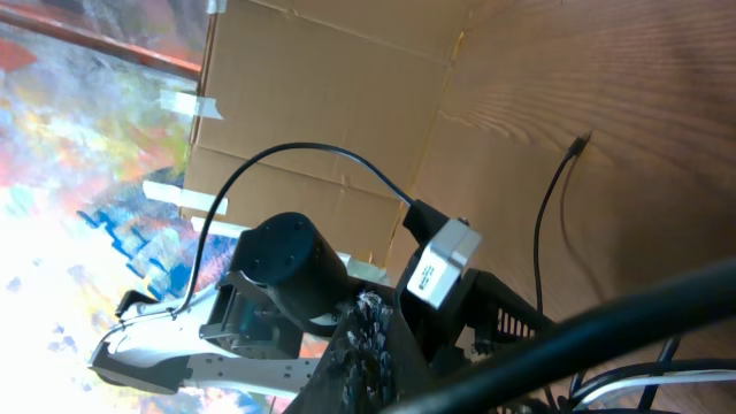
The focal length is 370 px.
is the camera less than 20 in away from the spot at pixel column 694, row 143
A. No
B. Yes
B.
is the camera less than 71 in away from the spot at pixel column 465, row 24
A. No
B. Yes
B.
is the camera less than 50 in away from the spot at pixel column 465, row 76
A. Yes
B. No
A.
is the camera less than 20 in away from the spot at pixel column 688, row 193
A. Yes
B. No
A.
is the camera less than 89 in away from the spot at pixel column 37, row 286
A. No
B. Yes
B.
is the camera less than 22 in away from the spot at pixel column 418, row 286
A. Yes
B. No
A.
